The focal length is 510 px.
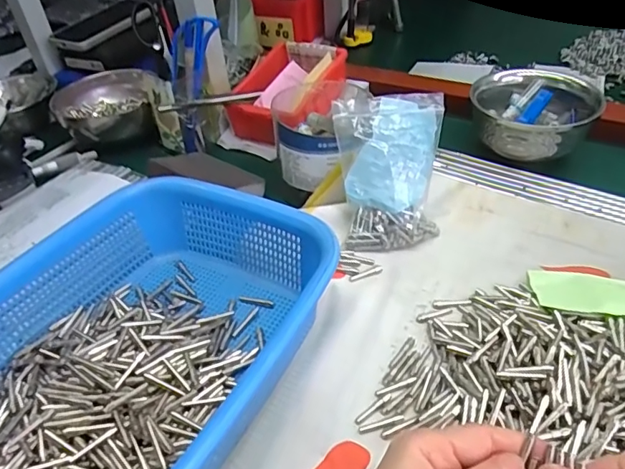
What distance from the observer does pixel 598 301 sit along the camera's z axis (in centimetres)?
36.1

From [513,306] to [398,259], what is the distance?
10.2cm

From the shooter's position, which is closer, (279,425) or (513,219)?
(279,425)

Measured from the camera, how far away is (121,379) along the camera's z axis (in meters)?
0.335

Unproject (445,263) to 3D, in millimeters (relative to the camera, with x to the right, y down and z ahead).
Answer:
(112, 24, 430)

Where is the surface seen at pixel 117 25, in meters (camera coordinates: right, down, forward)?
(-0.266, -0.284, 0.694)

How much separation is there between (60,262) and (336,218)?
0.749 ft

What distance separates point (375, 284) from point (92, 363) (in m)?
0.219

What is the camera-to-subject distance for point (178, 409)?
323mm

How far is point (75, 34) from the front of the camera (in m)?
0.738

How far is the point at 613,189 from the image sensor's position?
556 millimetres

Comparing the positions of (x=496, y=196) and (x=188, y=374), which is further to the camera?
(x=496, y=196)

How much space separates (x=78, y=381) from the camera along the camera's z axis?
336 mm

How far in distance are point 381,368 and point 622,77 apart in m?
0.546

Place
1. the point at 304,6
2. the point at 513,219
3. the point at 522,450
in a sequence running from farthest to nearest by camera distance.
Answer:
the point at 304,6, the point at 513,219, the point at 522,450

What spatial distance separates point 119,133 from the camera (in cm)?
60.0

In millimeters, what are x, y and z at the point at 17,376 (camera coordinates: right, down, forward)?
(-201, 97, 348)

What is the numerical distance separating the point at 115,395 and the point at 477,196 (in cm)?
34.9

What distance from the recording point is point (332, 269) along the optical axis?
33.2 centimetres

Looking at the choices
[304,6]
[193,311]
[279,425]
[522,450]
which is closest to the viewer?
[522,450]

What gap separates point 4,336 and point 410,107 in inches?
13.97

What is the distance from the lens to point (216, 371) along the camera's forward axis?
349mm
